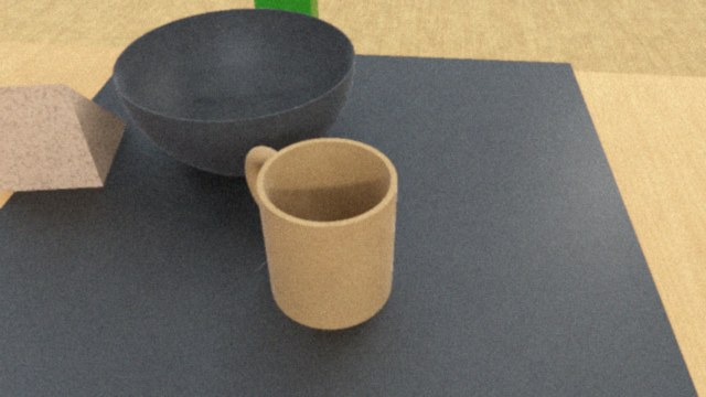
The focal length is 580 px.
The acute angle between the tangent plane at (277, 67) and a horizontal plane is 57 deg.
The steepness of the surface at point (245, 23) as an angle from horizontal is 82 deg.
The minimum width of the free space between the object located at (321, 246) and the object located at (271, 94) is 0.013 m.
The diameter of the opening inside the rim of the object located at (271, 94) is 0.161 m.
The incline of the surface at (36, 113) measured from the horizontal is 90 deg.
